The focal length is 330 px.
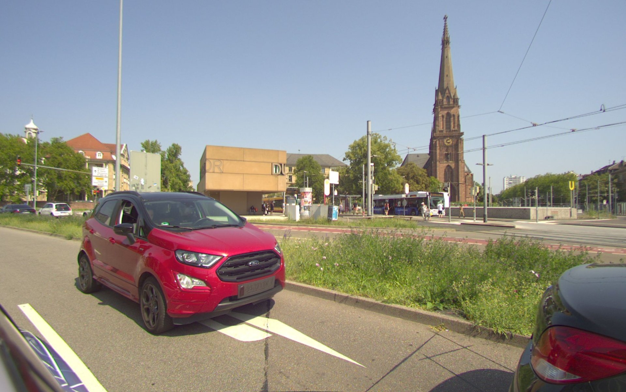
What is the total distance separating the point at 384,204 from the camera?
47.6 m

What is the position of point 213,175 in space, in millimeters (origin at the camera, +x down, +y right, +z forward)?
(-2054, -10317, 35336)

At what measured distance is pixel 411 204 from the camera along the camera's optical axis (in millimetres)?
39725

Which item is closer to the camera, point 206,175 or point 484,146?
point 484,146

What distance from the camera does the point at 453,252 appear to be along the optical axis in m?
6.44

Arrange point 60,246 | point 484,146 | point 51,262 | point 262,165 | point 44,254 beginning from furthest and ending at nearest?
point 262,165 → point 484,146 → point 60,246 → point 44,254 → point 51,262

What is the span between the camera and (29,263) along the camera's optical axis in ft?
26.7

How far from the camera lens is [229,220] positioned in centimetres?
518

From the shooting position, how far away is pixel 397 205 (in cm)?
4234

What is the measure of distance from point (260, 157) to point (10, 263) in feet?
97.5

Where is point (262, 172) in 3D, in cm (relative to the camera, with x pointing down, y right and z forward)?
(-245, -518, 3734)

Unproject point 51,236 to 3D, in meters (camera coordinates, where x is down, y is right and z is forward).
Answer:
(1.80, -11.52, 14.60)

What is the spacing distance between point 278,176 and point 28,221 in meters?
23.1

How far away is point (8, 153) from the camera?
79.9 metres

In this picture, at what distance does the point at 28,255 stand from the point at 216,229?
8.71 meters

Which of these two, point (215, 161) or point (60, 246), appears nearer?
point (60, 246)

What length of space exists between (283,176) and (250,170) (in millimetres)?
3885

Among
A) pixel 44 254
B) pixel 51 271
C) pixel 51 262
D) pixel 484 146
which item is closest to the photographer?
pixel 51 271

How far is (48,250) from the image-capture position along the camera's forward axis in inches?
404

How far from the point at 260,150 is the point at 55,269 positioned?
3074 centimetres

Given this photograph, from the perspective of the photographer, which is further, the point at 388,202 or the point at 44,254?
the point at 388,202

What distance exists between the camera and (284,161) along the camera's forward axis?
3835 cm

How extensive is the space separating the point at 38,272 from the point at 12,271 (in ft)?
2.45
